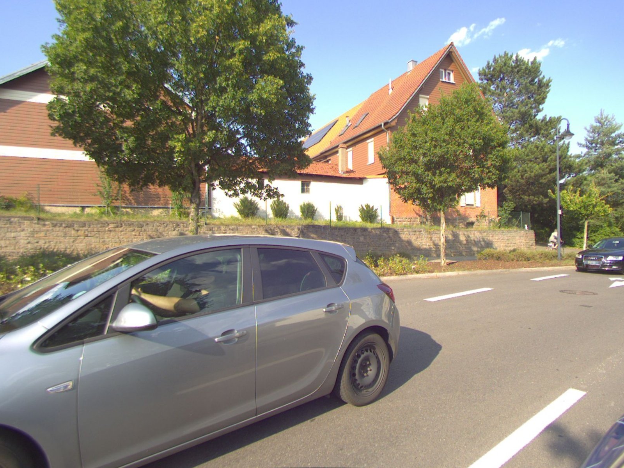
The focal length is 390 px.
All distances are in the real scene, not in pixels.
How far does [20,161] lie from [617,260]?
85.3 feet

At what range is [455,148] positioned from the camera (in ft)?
46.3

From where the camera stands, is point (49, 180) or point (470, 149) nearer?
point (470, 149)

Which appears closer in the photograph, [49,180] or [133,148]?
[133,148]

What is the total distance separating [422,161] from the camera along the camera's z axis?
1450cm

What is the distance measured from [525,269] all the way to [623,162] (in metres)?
23.5

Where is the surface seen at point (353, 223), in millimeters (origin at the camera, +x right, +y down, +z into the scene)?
(2431, -573, 22455)

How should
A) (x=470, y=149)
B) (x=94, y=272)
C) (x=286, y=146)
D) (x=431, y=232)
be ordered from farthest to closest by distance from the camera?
(x=431, y=232)
(x=470, y=149)
(x=286, y=146)
(x=94, y=272)

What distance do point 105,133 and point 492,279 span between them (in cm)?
1173

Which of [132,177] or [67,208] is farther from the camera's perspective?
[67,208]

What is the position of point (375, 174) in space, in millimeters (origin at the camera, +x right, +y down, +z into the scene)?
(4472, -4059, 27061)

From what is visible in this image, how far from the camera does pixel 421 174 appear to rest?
51.2ft

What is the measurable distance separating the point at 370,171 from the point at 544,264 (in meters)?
14.0

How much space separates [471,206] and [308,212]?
13.3m

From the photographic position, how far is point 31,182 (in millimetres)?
18425

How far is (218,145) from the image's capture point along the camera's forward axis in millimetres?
10812

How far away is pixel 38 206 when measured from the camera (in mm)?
18493

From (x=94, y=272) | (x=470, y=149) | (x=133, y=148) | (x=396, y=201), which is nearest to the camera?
(x=94, y=272)

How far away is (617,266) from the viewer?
1456 cm

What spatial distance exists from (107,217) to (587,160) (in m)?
37.3

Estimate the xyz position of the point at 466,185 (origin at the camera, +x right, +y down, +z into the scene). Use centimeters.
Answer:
(610, -185, 1515)

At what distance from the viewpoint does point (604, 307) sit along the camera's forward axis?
772cm

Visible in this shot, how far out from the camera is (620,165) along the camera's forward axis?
31.1 m
